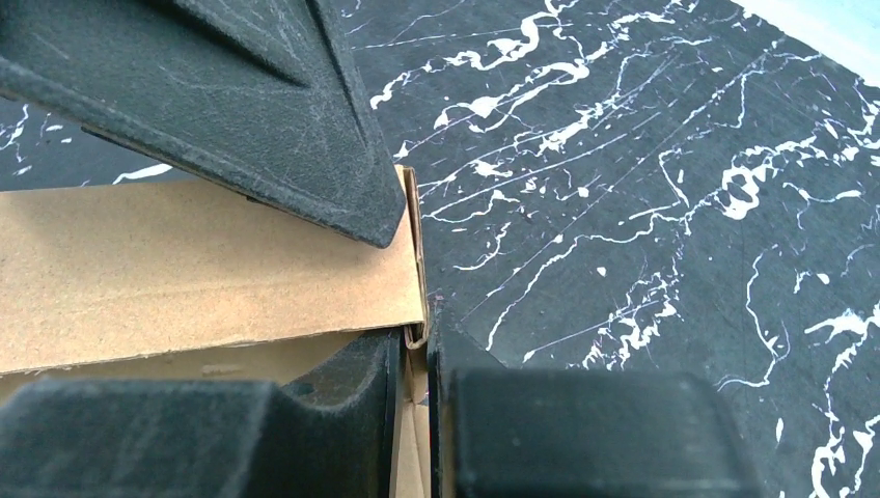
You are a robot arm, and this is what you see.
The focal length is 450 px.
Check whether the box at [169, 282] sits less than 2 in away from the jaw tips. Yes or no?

No

